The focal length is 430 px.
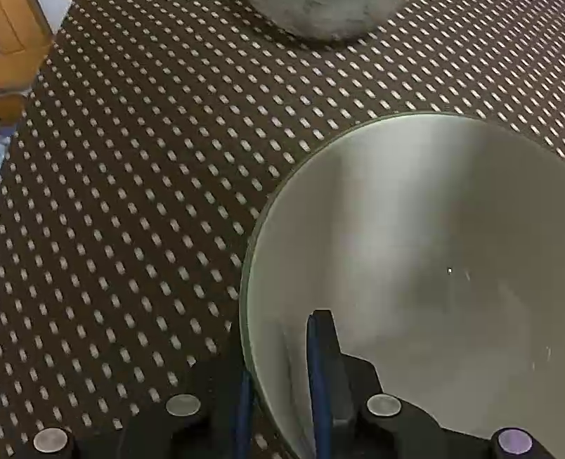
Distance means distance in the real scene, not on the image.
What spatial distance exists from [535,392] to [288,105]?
0.197 meters

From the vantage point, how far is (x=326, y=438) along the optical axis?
0.075 m

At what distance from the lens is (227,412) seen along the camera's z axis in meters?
0.080

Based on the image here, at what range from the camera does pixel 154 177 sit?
0.734 ft

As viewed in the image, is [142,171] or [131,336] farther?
[142,171]

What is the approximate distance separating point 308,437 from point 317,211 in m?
0.064

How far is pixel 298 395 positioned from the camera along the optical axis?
0.101 meters

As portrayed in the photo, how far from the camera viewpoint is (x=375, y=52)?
0.887ft

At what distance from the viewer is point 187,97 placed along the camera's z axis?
24.9 centimetres

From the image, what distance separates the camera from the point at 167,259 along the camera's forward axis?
20.6 centimetres

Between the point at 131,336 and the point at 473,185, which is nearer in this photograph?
the point at 473,185

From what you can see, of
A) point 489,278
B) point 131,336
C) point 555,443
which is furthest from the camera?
point 131,336

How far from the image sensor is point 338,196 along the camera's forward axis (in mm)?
131

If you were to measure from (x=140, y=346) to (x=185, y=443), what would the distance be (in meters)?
0.124

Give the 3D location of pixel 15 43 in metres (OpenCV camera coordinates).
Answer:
(-0.398, -0.271, 0.510)

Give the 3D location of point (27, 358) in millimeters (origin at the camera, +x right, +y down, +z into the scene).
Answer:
(-125, 65, 180)

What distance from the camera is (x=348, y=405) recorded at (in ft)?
0.264

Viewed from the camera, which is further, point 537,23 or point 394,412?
point 537,23

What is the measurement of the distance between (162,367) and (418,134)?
0.143m

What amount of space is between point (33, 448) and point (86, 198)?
177mm

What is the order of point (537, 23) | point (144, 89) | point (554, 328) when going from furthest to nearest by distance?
point (537, 23) → point (144, 89) → point (554, 328)

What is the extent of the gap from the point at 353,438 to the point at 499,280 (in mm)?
96

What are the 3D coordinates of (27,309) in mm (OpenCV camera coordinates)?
(-130, 42, 190)
